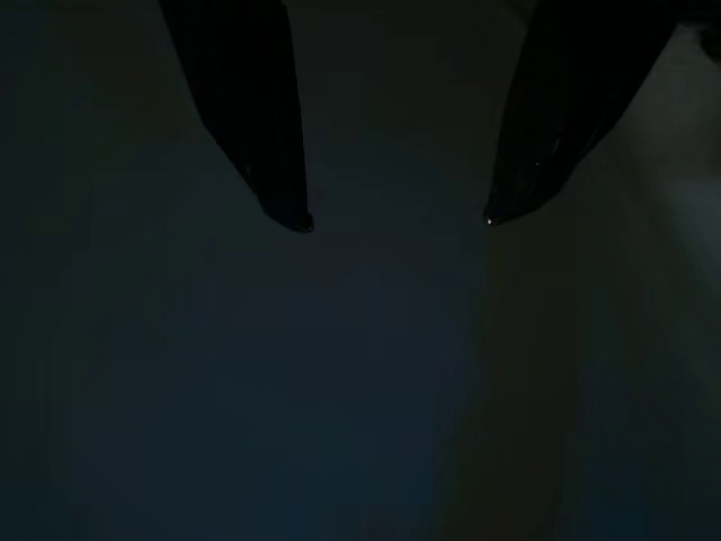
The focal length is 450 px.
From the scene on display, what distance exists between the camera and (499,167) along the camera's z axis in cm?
10.1

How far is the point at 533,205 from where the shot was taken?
97 millimetres

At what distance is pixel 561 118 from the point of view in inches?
3.09
